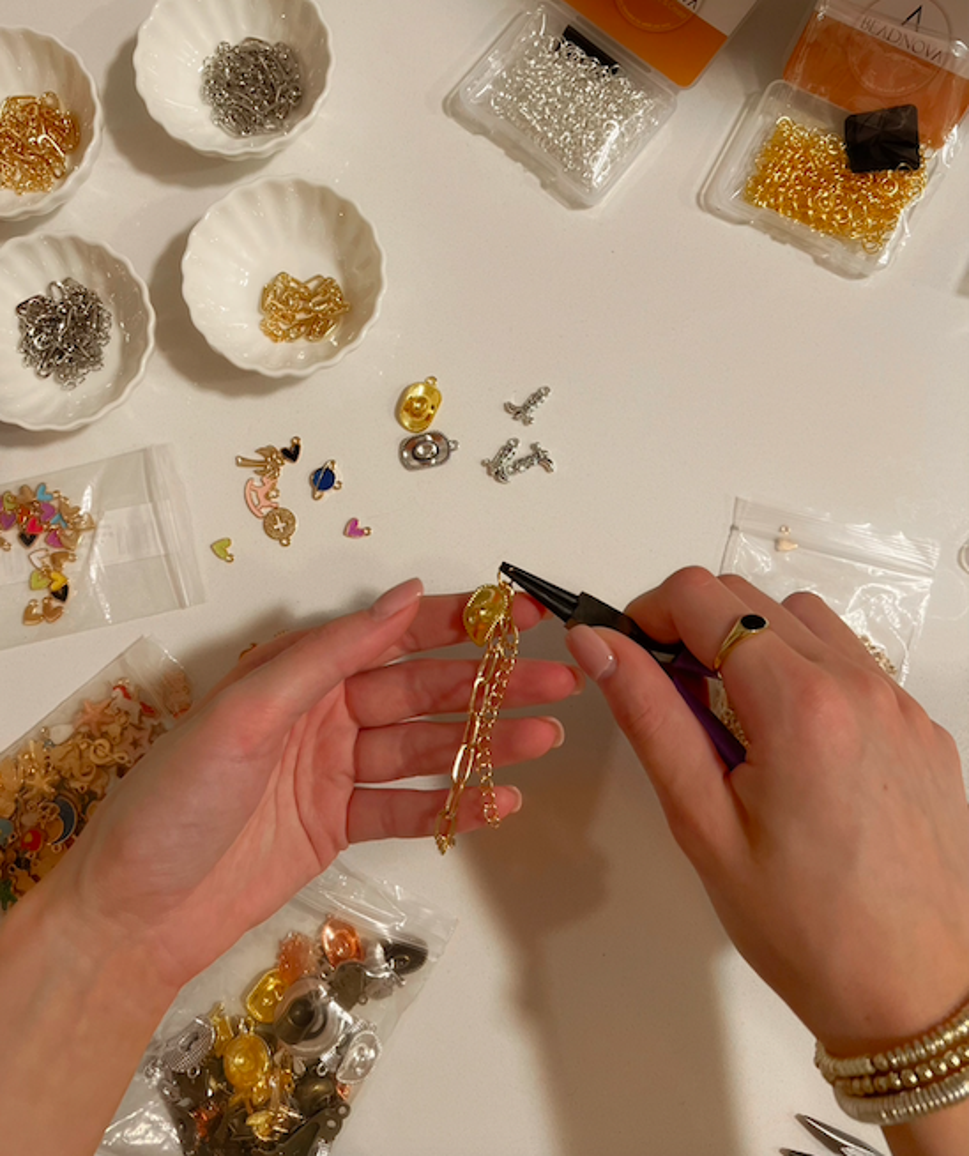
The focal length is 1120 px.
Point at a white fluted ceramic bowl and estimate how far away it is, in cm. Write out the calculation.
Pixel: (271, 251)
Edges: (188, 306), (373, 234)
Size in the image = √((373 − 188)² + (306 − 234)²) = 199 px
True size ≈ 7.4 cm
Distance from the camera = focal length × true size ÷ size in the image = 1120 × 7.4 ÷ 199 = 41.6 cm
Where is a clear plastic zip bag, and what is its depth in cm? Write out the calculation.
Pixel: (839, 573)
Edges: (734, 524), (925, 612)
Size in the image = √((925 − 734)² + (612 − 524)²) = 210 px
True size ≈ 7.9 cm
Distance from the camera = focal length × true size ÷ size in the image = 1120 × 7.9 ÷ 210 = 42.1 cm
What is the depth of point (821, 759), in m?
0.310
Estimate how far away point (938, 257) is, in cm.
42.7
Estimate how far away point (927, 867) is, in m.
0.315
